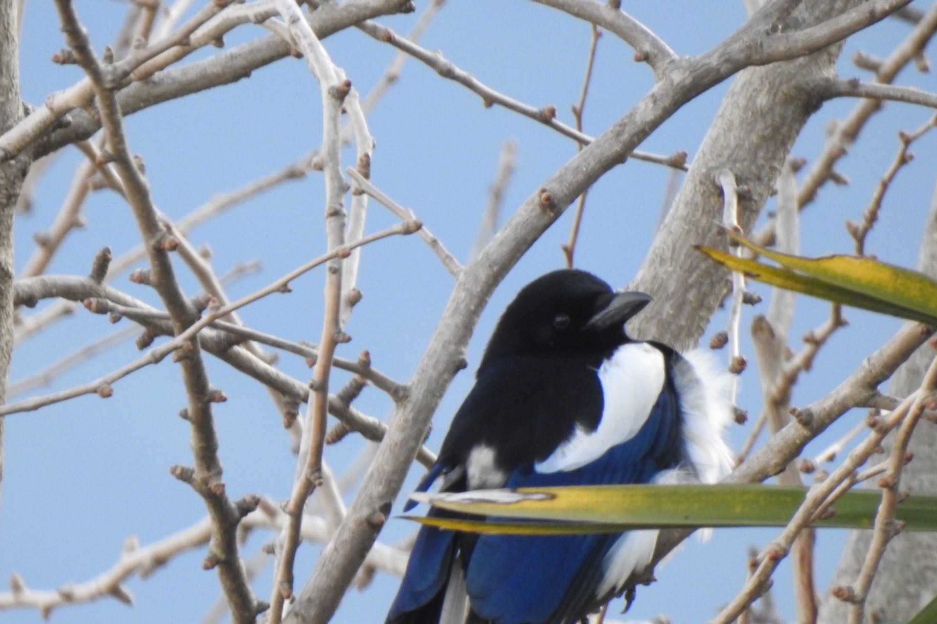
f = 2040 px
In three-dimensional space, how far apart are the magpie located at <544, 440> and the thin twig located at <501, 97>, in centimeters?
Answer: 19.4
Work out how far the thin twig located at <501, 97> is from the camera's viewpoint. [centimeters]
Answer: 109.9
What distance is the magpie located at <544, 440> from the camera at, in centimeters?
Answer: 104.1
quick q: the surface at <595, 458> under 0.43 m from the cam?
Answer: no
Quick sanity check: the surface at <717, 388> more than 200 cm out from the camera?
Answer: no
